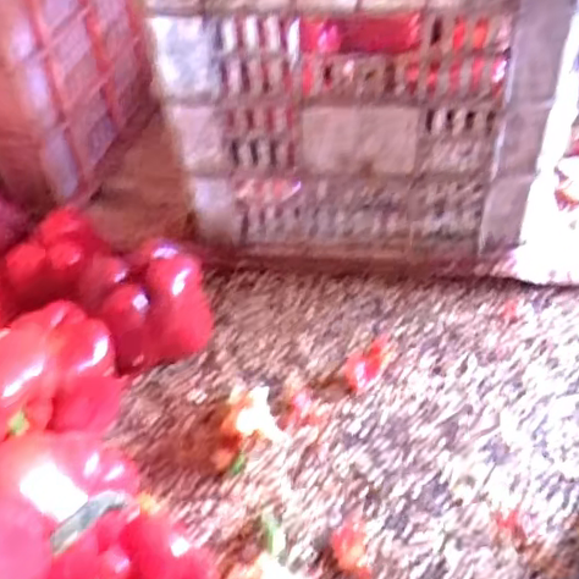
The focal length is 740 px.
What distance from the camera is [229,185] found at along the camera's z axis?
66.3cm

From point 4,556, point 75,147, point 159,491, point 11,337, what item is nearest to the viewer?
point 4,556

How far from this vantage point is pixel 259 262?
71.6cm

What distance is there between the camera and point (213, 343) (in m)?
0.671

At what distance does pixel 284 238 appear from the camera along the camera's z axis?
717 millimetres

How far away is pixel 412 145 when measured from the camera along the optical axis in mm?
615

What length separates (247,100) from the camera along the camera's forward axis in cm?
59.1

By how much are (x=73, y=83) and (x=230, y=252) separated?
22.2 centimetres

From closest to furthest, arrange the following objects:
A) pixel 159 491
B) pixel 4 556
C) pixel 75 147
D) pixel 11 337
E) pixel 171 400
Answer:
1. pixel 4 556
2. pixel 11 337
3. pixel 159 491
4. pixel 171 400
5. pixel 75 147

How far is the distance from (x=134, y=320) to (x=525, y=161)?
35.1 cm

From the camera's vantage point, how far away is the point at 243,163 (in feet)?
2.116

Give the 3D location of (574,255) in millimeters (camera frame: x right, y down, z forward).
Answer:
(282, -33, 719)

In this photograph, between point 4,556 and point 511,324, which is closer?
point 4,556

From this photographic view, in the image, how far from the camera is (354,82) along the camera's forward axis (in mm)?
573

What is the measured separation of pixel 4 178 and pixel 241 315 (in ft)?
0.902

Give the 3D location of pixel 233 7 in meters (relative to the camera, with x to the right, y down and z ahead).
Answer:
(-0.040, -0.203, 0.526)

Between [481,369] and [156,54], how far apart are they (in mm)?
378

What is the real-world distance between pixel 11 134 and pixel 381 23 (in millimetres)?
364

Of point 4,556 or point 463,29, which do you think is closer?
point 4,556

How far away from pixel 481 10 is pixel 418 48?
0.053 m

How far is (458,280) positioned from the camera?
697mm

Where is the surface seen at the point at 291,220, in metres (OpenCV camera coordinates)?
(0.002, -0.066, 0.702)

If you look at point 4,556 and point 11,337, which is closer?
point 4,556
